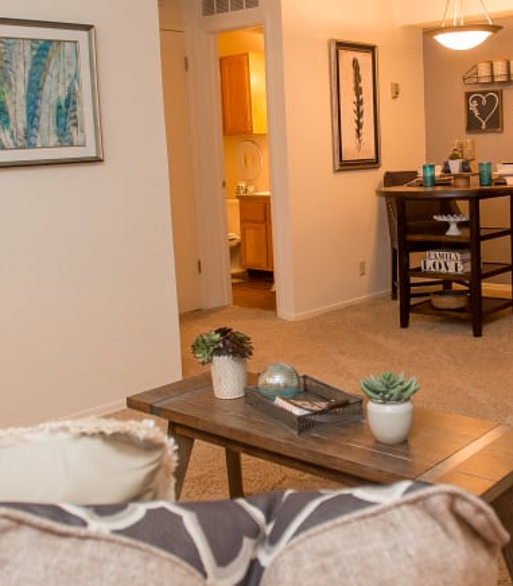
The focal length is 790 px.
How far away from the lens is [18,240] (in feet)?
11.2

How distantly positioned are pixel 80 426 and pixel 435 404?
115 inches

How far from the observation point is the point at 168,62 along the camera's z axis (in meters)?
5.70

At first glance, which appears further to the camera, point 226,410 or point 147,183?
point 147,183

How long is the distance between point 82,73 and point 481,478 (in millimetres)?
2555

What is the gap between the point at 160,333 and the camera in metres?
3.98

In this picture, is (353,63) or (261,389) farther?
(353,63)

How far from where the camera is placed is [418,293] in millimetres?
5905

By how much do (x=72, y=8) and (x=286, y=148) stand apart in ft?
7.09

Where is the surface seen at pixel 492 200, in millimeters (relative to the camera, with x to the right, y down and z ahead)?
(1888, -742, 6131)

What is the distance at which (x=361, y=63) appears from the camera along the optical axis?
19.1 feet

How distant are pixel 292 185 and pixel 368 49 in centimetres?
135

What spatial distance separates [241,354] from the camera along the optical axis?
2.48 m

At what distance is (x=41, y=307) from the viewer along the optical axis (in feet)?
11.5

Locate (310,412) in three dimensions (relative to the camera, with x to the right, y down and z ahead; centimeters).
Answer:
(15, 32, 217)

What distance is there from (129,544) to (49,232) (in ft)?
9.79

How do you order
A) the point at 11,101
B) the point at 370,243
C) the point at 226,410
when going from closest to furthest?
the point at 226,410 < the point at 11,101 < the point at 370,243

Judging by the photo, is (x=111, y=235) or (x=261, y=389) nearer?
(x=261, y=389)

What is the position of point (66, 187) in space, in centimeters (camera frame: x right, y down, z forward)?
(-83, -47, 354)

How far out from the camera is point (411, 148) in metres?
6.39

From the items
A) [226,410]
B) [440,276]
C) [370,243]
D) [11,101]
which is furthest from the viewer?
[370,243]

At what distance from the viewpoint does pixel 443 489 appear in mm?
664

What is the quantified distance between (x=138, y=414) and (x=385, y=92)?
3.54 metres
